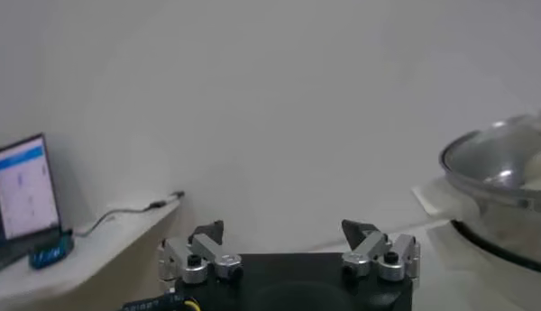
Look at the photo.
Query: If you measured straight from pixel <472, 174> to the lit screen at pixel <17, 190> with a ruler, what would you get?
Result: Close to 1.007 meters.
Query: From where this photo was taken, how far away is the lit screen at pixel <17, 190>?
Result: I'd say 0.760 meters.
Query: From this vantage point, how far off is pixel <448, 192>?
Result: The depth is 0.311 meters.
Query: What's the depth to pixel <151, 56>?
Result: I'd estimate 0.674 meters.
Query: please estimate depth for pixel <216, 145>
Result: Depth: 0.693 meters.
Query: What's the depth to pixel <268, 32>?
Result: I'd say 0.618 meters.
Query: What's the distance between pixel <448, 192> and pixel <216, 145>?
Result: I get 0.498 meters.
